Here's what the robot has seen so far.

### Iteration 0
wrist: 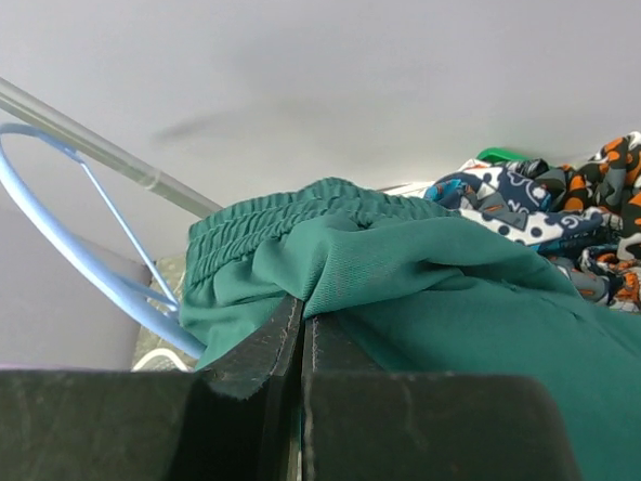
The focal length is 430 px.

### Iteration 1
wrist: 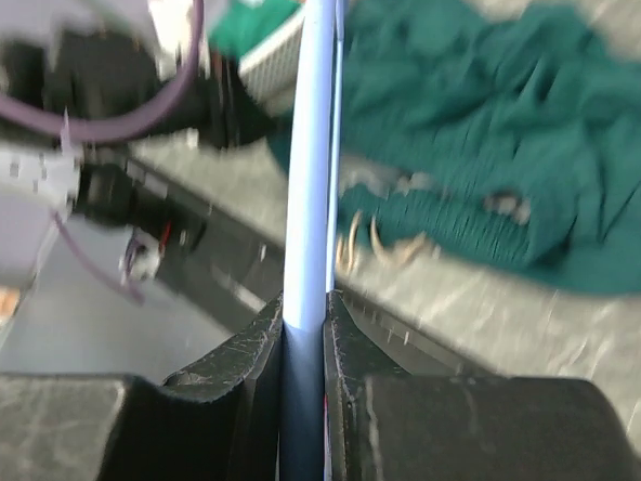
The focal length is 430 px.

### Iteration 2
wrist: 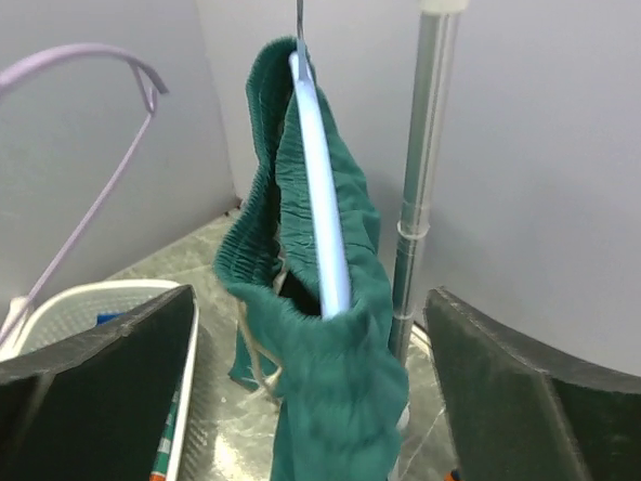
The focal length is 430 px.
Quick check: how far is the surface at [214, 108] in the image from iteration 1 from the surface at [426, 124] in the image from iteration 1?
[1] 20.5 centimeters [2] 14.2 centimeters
[1] 20.5 centimeters
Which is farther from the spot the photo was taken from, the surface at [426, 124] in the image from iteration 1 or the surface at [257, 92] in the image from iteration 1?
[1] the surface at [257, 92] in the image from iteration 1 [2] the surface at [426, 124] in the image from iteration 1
[1] the surface at [257, 92] in the image from iteration 1
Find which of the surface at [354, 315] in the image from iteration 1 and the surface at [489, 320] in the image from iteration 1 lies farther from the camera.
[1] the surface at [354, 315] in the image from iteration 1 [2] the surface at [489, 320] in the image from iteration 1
[1] the surface at [354, 315] in the image from iteration 1
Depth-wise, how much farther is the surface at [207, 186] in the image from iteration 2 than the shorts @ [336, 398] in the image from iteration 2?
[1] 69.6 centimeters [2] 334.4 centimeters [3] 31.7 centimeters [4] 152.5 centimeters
[1] 69.6 centimeters
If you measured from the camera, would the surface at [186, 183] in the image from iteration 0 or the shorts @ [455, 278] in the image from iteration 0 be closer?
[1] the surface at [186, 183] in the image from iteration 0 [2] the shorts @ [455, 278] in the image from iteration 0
[2] the shorts @ [455, 278] in the image from iteration 0
